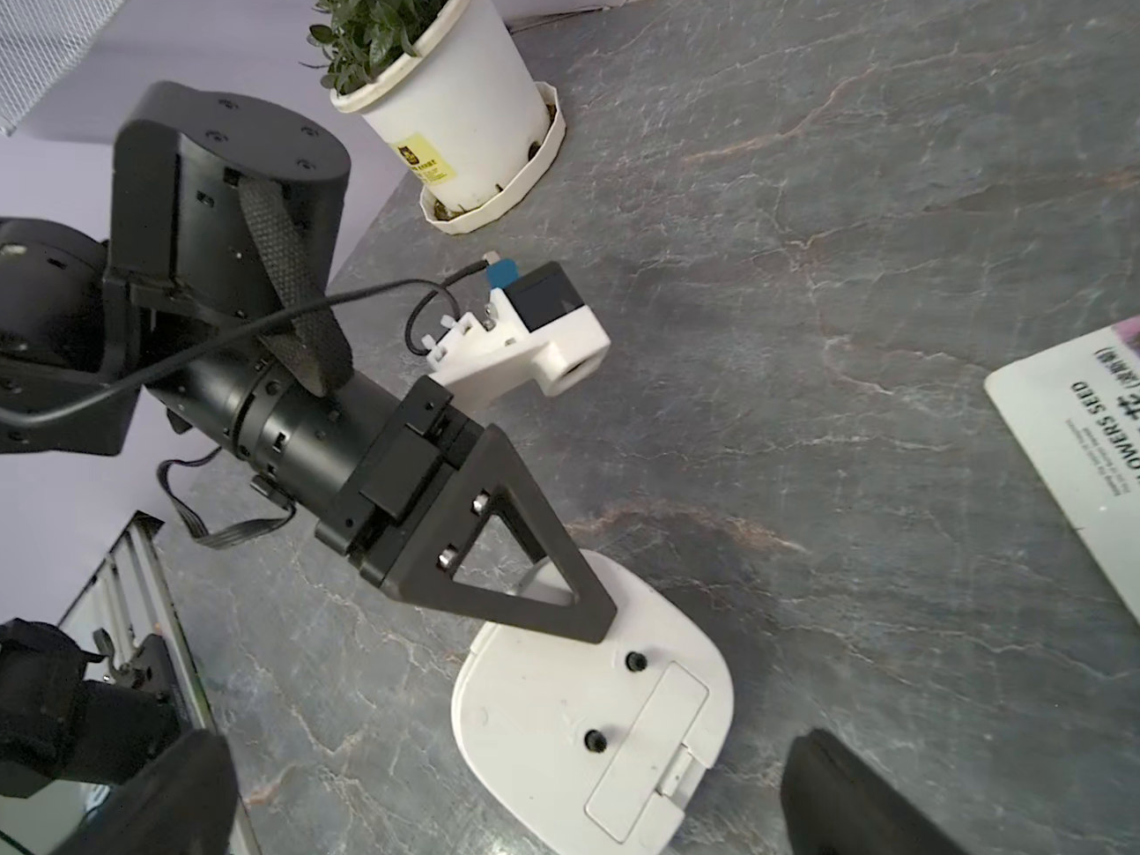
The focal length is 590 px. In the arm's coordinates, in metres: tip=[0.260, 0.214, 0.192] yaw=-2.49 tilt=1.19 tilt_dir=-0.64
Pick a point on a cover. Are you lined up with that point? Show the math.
Cover: at (646, 755)
Where the gripper would land, going straight down: (786, 849)
Error right in the picture ≈ -0.030 m
Error up in the picture ≈ 0.024 m
Picture right, in the arm's axes = (cos(yaw), sin(yaw)) = (cos(-2.49), sin(-2.49)) = (-0.795, -0.606)
Picture up, in the arm's axes = (-sin(yaw), cos(yaw)) = (0.606, -0.795)
Move = error right × picture right + error up × picture up = -0.030 × (-0.795, -0.606) + 0.024 × (0.606, -0.795) = (0.038, -0.001) m
Goal = tip + move = (0.260, 0.214) + (0.038, -0.001) = (0.298, 0.213) m
Length of the move = √(0.038² + (-0.001)²) = 0.038 m
Lined up (within 0.02 m)? 0.038 ≥ 0.02, so no
